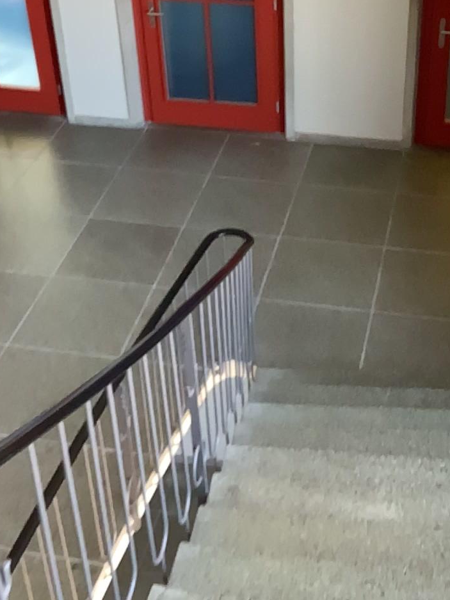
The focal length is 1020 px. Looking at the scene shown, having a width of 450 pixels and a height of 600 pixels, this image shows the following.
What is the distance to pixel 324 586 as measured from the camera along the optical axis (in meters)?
3.35

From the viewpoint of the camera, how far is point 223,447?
433 cm

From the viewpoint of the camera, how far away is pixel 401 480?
418cm

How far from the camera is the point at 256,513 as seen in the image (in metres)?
3.86
